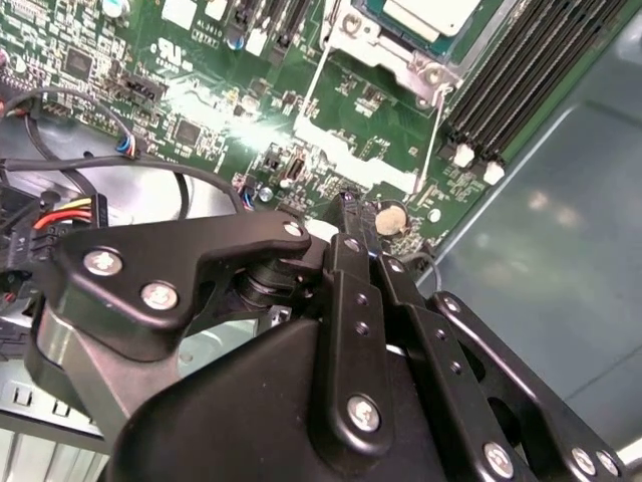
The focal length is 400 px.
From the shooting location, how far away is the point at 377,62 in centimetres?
18.2

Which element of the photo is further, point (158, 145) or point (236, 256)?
point (158, 145)

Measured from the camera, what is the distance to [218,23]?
0.183m

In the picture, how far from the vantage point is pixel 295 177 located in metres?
0.211

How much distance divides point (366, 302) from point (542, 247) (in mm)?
124

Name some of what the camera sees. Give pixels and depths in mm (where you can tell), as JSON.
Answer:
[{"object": "thin silver wire lever", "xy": [433, 138]}, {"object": "cpu cover", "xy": [373, 42], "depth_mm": 182}]

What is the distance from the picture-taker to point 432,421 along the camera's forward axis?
0.078m

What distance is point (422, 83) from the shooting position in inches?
7.53

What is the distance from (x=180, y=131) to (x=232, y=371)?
0.565 ft

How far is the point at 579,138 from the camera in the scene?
0.186 m

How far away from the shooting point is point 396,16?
0.578 feet

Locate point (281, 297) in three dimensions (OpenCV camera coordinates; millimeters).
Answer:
(-11, 18, 117)

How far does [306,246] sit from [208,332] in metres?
0.086

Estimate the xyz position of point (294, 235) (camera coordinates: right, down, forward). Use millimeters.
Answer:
(-7, -1, 116)

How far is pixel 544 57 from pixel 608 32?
0.098 ft

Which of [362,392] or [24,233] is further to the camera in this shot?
[24,233]

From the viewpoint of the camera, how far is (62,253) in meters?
0.068

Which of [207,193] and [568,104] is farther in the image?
[207,193]
